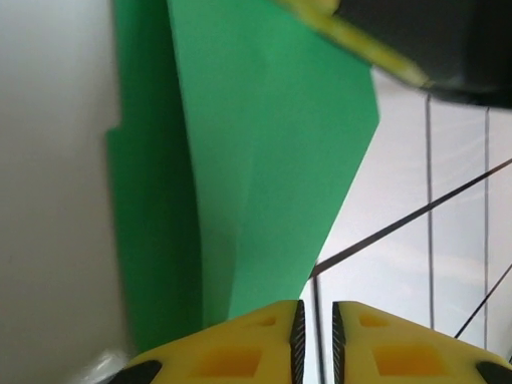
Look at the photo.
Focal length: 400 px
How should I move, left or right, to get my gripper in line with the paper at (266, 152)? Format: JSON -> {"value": "left"}
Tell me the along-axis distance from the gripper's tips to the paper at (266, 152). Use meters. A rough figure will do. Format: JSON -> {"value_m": 0.04}
